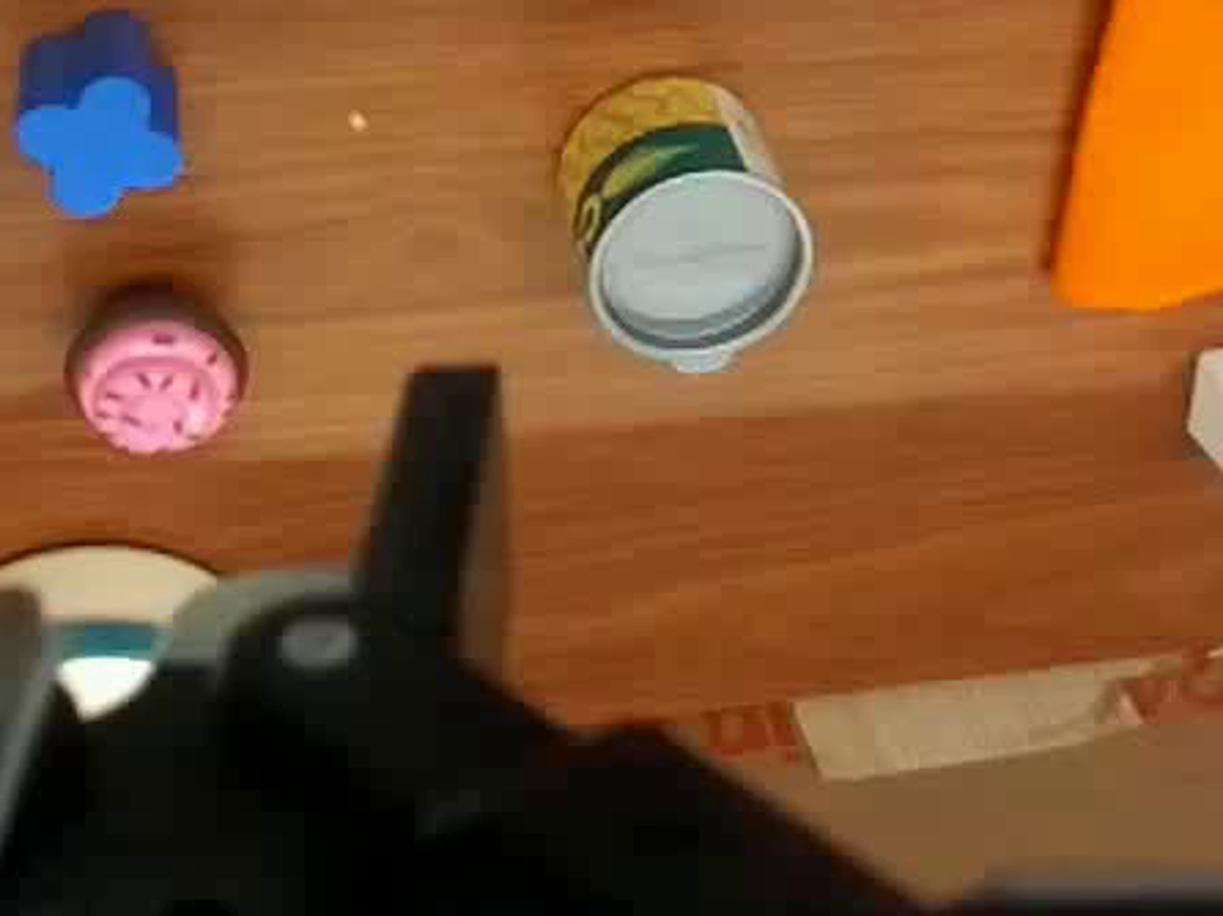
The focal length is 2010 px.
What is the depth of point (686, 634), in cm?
73.9
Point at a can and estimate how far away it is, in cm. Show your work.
Pixel: (681, 215)
Endpoints: (608, 93), (743, 348)
Span in the image = √((743 - 608)² + (348 - 93)²) = 289 px
True span ≈ 8.8 cm
Distance = focal length · true span / span in the image = 2010 · 8.8 / 289 = 61.2 cm
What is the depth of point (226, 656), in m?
0.11
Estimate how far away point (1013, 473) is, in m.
0.73
